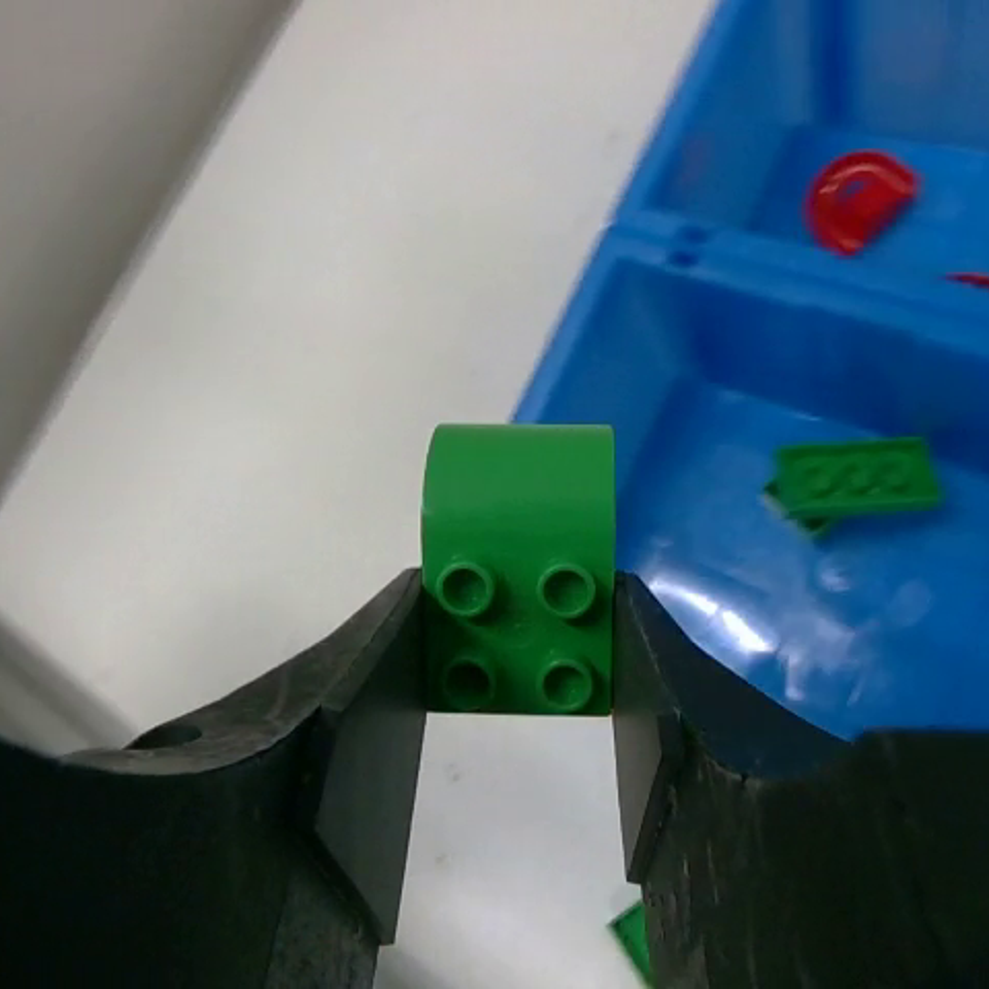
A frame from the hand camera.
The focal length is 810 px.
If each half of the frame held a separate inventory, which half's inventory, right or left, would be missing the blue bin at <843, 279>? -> left
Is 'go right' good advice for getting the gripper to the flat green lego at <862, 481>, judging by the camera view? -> yes
